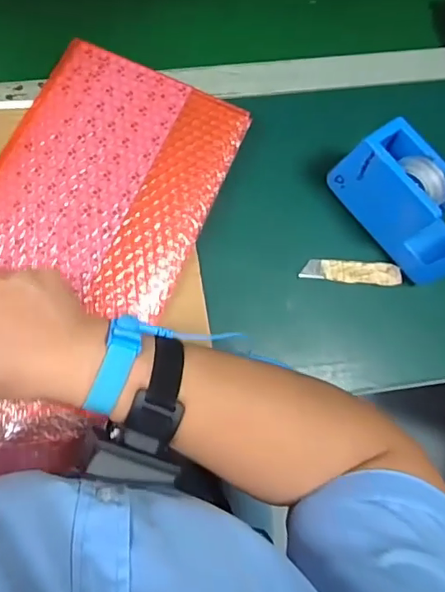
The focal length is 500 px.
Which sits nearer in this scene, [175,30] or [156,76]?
[156,76]

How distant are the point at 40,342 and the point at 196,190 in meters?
0.196

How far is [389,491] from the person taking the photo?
13.84 inches

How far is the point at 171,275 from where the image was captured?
42.7cm

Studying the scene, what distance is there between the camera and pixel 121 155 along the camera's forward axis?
0.436 meters

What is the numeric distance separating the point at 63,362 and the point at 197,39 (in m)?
0.648

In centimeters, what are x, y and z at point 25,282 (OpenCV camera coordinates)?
(-14.3, -1.1, 34.4)

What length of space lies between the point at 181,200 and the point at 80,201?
0.090m

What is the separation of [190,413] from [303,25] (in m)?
0.577

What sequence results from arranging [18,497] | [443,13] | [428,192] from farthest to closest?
1. [443,13]
2. [428,192]
3. [18,497]

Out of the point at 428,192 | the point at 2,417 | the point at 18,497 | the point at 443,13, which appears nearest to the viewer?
the point at 18,497

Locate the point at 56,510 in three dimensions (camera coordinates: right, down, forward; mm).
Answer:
(-97, 119, 291)

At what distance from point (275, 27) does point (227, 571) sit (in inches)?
27.43

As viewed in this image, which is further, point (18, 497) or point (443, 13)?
point (443, 13)

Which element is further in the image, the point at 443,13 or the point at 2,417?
the point at 443,13

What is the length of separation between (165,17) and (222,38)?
105 millimetres

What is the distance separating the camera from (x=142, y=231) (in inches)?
16.69

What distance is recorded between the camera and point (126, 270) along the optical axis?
0.415m

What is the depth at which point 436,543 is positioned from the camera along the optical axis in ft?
1.079

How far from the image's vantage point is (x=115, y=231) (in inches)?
16.54

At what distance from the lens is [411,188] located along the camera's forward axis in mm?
431

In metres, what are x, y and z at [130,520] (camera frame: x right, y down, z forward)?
(-0.056, 0.125, 0.303)

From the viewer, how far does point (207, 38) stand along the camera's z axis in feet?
2.545
